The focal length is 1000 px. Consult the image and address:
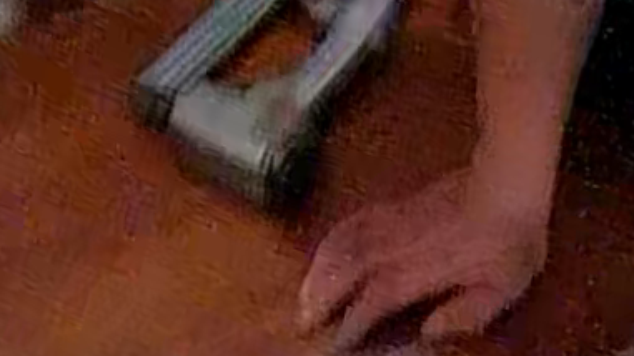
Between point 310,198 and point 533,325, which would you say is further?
point 310,198

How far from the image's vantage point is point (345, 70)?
2.526 feet

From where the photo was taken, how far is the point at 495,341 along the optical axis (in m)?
0.64

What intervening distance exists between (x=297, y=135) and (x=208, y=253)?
0.11 meters

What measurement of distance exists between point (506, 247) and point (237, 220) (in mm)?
194

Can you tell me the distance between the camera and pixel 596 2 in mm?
693

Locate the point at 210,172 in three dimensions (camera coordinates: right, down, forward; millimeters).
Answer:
(-77, -4, 727)

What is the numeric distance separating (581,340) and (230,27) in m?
0.36

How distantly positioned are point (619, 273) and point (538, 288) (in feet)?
0.17

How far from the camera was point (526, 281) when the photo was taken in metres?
0.65

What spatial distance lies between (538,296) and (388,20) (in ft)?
0.85

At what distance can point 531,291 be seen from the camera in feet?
2.11

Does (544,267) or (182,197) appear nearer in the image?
(544,267)

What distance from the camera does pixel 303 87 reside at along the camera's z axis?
76.5 centimetres

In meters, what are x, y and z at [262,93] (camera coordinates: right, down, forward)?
(-0.042, -0.064, 0.759)

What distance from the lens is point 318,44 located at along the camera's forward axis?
0.78 m

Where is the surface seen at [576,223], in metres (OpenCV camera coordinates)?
(0.168, 0.030, 0.642)

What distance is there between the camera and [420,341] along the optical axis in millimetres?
640

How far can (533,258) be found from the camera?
65.1 centimetres

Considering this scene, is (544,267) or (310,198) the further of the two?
(310,198)

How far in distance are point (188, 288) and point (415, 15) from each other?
270mm
